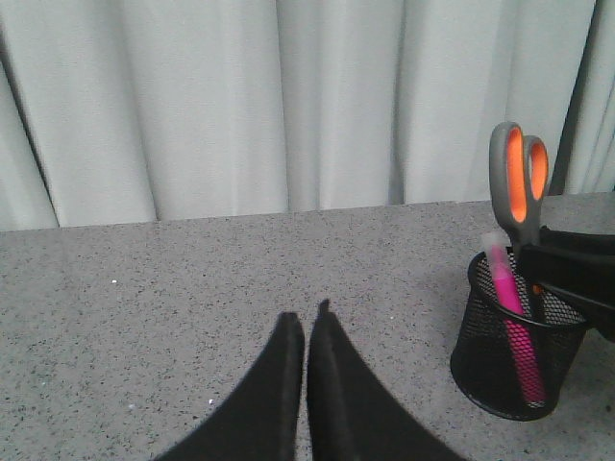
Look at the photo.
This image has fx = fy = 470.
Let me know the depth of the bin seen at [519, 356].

About 323 mm

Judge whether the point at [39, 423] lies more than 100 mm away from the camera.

Yes

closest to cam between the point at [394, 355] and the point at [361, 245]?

The point at [394, 355]

